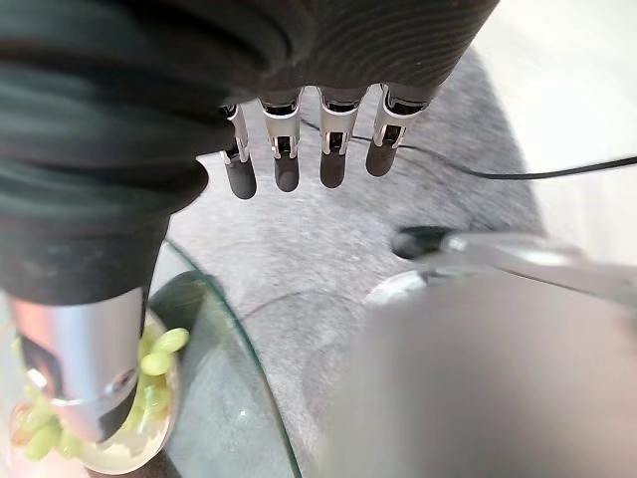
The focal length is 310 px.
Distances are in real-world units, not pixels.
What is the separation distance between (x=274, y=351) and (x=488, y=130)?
2.059 ft

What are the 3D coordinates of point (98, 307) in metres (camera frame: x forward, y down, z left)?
(0.049, 0.008, 0.032)

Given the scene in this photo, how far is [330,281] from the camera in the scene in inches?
26.81

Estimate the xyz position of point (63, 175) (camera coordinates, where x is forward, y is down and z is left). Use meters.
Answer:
(0.040, -0.010, 0.030)

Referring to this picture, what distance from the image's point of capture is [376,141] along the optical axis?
0.154m

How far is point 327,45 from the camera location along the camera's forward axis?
0.060 metres

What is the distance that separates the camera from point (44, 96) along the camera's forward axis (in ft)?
0.115

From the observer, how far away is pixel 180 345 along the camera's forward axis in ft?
0.981

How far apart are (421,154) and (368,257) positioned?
222 millimetres

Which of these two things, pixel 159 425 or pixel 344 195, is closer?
pixel 159 425

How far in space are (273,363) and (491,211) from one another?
0.557 metres

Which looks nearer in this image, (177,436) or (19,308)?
(19,308)

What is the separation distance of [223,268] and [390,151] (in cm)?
66.2

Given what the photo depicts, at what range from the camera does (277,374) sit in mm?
743

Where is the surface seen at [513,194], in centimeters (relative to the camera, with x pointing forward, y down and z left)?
(56.6, -10.8, -37.3)

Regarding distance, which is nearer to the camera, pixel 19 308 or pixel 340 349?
pixel 19 308

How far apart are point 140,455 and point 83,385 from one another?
1.067ft

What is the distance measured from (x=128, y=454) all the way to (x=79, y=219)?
365 mm

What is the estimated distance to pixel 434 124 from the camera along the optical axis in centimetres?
60.4

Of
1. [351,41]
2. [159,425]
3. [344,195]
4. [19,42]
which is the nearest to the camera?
[19,42]

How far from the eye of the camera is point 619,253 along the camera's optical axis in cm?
53.5

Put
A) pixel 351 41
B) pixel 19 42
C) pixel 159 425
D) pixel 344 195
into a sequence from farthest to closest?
pixel 344 195 > pixel 159 425 > pixel 351 41 > pixel 19 42

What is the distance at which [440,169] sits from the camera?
1.971 feet
